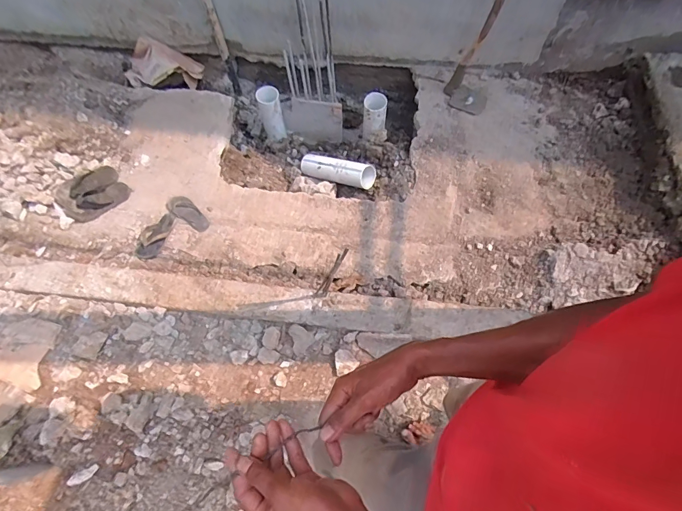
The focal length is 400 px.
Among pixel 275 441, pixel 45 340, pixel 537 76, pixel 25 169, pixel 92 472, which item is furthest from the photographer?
pixel 537 76

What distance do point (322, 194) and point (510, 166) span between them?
86.9 cm

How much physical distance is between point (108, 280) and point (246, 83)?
1.282 metres

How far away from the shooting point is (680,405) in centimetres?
19.7

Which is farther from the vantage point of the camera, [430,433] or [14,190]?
[14,190]

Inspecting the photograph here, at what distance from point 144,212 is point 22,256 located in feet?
1.579

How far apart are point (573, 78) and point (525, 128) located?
16.96 inches

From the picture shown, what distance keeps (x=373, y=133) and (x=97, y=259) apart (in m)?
1.334

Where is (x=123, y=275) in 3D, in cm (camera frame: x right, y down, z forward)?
(-85.0, 7.9, 154.2)

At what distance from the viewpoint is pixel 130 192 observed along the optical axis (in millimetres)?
1765

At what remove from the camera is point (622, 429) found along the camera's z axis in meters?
0.216

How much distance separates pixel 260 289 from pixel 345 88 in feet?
4.110

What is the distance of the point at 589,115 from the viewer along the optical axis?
74.98 inches

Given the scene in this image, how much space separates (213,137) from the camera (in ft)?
5.987

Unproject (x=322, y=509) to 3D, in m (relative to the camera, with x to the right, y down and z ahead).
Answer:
(-0.018, 0.242, 0.377)

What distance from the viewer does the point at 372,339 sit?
1437mm

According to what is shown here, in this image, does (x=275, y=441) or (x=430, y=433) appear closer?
(x=275, y=441)

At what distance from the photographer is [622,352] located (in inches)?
10.01

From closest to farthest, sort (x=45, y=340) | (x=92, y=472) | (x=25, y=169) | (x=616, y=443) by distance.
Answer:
(x=616, y=443) < (x=92, y=472) < (x=45, y=340) < (x=25, y=169)

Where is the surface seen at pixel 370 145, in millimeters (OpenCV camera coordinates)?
(145, -534, 1916)

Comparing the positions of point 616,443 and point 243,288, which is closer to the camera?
point 616,443

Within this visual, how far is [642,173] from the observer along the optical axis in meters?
1.696

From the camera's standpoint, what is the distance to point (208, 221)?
5.544 feet
